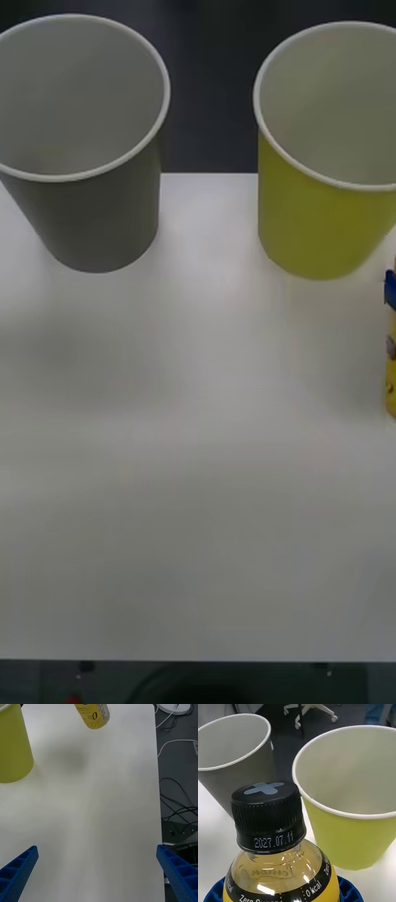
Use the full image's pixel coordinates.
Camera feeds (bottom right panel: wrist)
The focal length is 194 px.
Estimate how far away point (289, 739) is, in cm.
208.1
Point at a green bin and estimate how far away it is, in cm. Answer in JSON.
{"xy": [355, 818], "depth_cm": 23.8}
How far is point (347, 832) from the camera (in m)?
0.272
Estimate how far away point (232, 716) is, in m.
0.473
